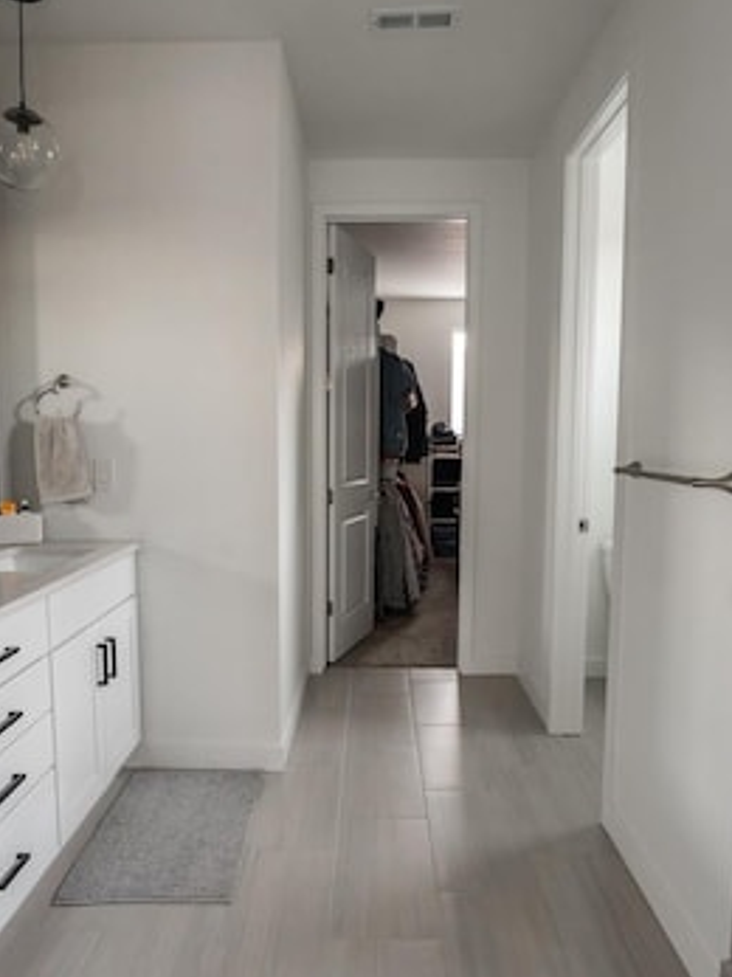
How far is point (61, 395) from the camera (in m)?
2.71
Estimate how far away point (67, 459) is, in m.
2.62
